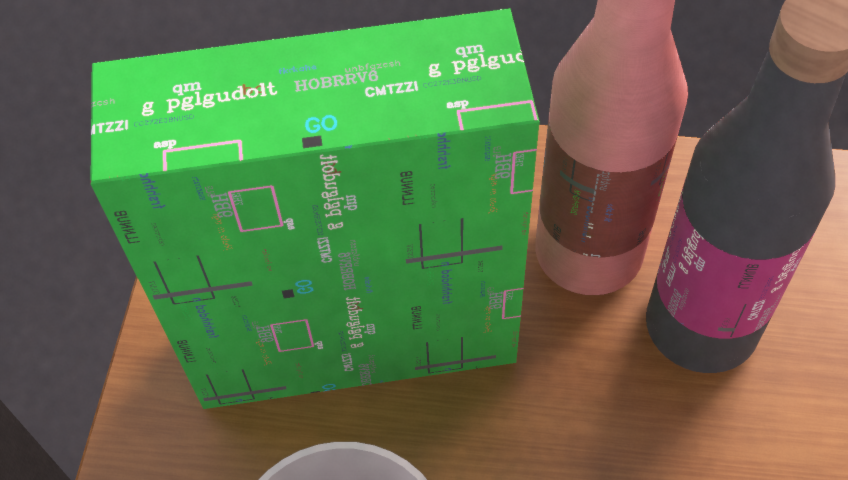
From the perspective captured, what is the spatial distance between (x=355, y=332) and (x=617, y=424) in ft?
0.470

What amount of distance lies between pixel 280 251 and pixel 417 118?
0.088m

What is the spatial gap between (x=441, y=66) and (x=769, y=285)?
188 millimetres

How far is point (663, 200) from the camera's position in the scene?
630 mm

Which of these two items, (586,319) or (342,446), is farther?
(586,319)

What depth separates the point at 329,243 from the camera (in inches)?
17.90

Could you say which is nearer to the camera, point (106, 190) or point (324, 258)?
point (106, 190)

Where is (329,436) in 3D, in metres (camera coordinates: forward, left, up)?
(0.562, 0.048, -0.099)

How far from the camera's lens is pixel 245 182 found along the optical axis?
0.410 metres

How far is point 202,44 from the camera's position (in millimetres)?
1878

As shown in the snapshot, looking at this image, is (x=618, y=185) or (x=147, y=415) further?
(x=147, y=415)

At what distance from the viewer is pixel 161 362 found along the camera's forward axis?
0.586 meters

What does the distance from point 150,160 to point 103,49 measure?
1.569m

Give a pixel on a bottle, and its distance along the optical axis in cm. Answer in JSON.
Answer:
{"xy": [753, 197], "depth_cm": 44.9}

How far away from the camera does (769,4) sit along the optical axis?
1888 millimetres

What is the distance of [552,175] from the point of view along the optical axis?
0.535 metres

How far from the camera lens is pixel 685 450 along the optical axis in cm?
55.3

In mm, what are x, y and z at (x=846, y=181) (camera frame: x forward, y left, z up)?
(634, -240, 33)
